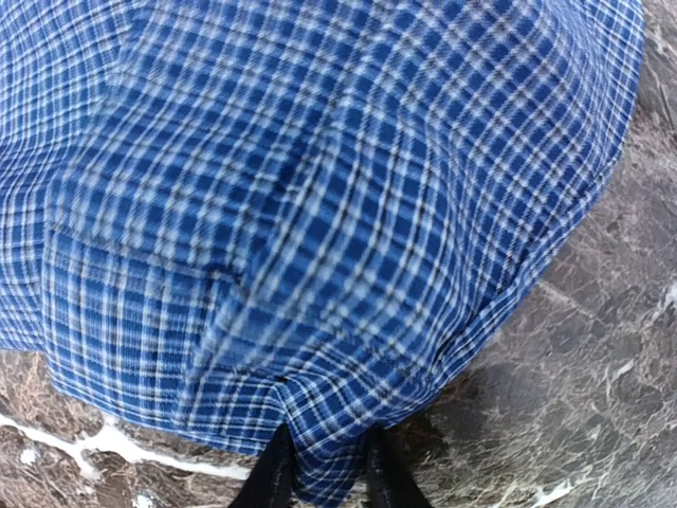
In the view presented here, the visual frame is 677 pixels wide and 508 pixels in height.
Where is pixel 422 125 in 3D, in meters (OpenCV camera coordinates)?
(0.021, -0.029, 0.077)

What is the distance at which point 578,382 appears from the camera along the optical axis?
9.3 cm

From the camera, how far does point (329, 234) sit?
3.00 inches

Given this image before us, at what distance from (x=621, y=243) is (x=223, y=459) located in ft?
0.461

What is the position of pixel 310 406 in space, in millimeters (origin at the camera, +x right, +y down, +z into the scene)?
(-5, 37, 83)

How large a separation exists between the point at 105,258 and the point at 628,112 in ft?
0.489

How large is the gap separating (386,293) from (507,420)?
6.2cm

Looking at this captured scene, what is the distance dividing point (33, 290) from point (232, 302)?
2.50 inches

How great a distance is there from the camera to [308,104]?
7.6 centimetres

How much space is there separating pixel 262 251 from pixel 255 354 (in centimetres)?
2.4

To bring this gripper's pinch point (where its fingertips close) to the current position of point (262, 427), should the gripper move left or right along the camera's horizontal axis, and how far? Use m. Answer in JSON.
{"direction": "left", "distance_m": 0.018}

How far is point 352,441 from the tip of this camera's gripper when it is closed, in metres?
0.012

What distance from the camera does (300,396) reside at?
0.084 metres

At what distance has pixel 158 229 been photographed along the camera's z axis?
0.238ft

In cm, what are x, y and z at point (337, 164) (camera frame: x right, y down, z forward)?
(0.2, -1.9, 7.5)

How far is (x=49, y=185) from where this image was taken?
0.075 m

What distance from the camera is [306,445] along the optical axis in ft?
0.272

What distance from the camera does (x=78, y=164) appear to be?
7.0 centimetres

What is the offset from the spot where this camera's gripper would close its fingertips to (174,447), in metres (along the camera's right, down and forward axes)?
(-0.050, 0.009, 0.003)

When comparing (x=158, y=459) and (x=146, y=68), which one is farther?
(x=158, y=459)

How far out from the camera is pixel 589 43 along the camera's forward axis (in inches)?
2.92

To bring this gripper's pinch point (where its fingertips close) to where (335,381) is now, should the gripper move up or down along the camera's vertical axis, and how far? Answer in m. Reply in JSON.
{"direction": "up", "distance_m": 0.022}

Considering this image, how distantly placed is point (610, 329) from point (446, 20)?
0.340 feet

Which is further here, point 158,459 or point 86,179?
point 158,459
